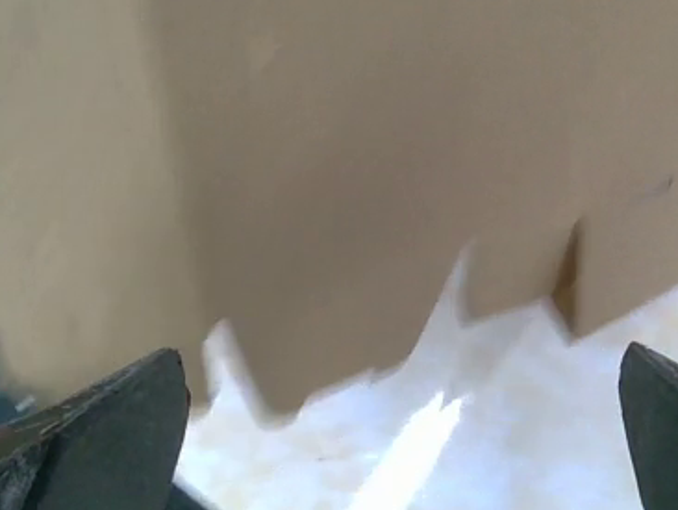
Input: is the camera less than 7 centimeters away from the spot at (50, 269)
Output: no
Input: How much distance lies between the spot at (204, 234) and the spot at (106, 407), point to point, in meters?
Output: ~0.082 meters
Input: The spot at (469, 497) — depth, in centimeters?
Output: ~35.6 centimeters
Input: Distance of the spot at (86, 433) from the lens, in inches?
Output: ~4.2 inches
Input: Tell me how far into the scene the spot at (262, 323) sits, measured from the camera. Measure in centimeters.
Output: ~21.2 centimeters
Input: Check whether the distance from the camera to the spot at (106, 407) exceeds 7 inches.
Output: no
